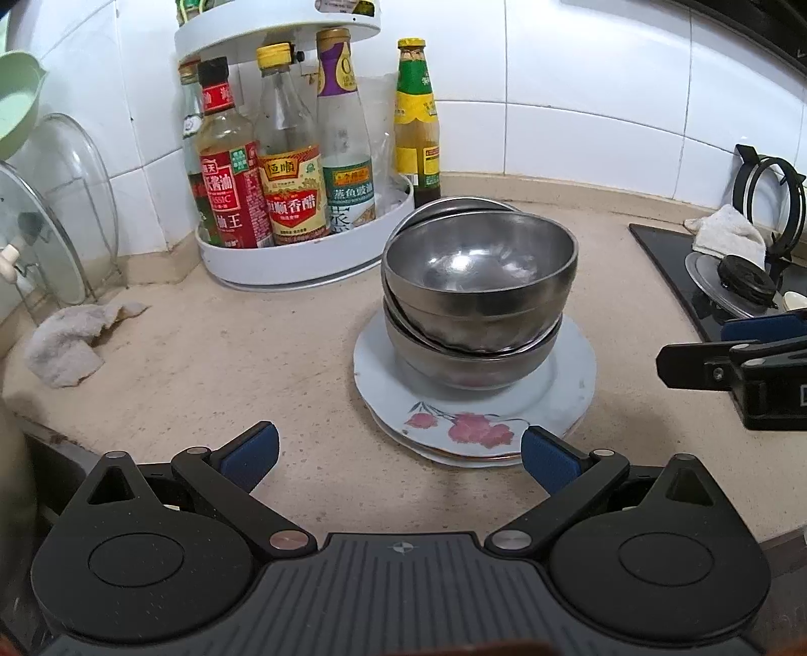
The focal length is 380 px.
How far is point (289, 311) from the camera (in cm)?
37.7
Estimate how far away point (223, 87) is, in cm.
27.0
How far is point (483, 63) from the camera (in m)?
0.453
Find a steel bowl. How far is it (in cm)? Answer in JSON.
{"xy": [463, 372], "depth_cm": 20.8}
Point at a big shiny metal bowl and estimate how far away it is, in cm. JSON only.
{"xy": [500, 254], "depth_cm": 23.9}
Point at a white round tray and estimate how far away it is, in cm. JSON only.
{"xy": [332, 258], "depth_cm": 38.9}
